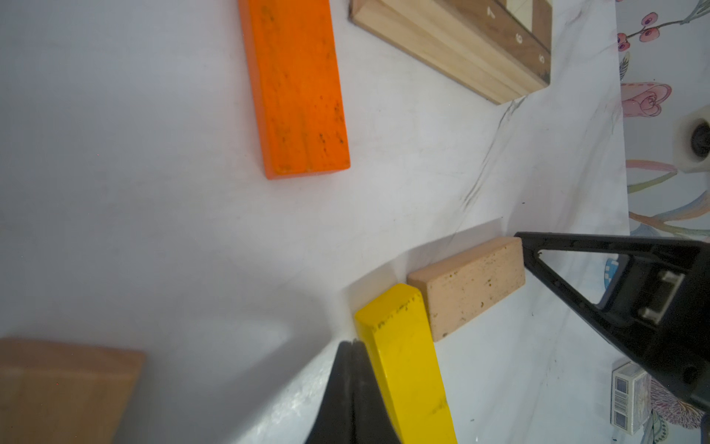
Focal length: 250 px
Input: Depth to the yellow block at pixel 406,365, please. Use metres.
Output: About 0.105 m.
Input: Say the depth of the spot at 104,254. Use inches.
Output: The camera is 2.6 in from the spot at 104,254.
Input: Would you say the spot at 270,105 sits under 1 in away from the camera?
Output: no
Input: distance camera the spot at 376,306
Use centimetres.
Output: Looks like 10.8 cm.
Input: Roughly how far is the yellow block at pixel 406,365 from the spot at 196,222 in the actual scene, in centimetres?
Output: Approximately 9.6 cm.
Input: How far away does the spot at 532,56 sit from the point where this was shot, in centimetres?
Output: It's roughly 13.3 cm from the lens.
